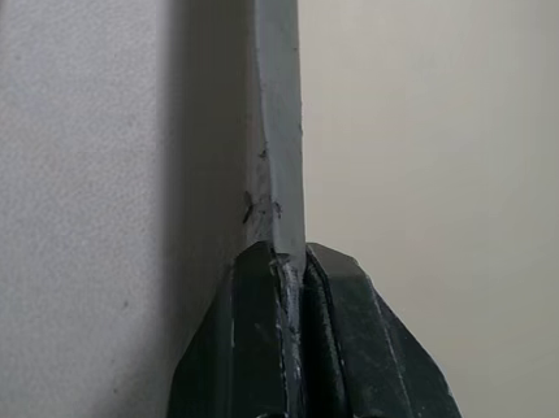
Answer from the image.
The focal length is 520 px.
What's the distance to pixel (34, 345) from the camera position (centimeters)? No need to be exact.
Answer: Approximately 9 centimeters.
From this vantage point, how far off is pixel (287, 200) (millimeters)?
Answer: Approximately 88 millimeters.
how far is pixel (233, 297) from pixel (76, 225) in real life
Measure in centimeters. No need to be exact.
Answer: Approximately 5 centimeters.
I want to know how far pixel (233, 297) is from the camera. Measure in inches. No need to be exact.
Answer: Approximately 3 inches.
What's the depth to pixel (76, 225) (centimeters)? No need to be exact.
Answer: Approximately 10 centimeters.
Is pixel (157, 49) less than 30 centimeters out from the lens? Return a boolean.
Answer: True
